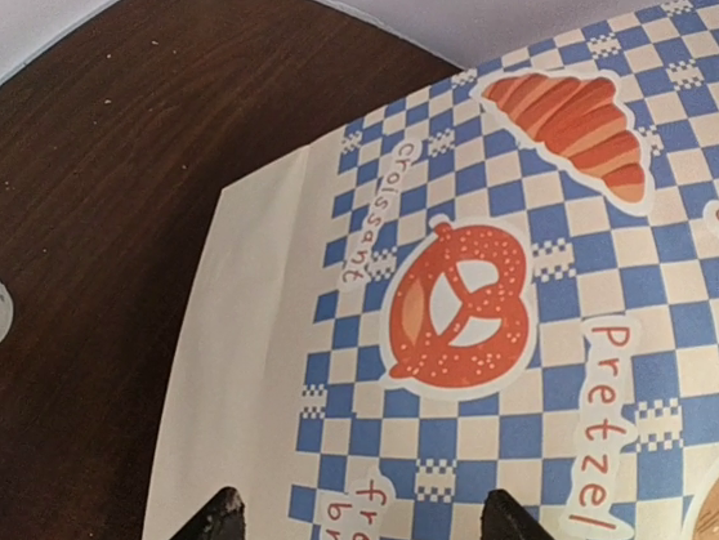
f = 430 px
Query: Depth reading at the blue-checked paper bag at (491,391)?
Result: 10.9 centimetres
Query: Give me the depth of the spot at (412,494).
Result: 11.0 centimetres
Query: Tell me the distance between the camera and the spot at (357,422).
Result: 13.2 centimetres
Query: what is distance between the blue-checked paper bag at (491,391) and the spot at (65,352)
Result: 31.3 centimetres
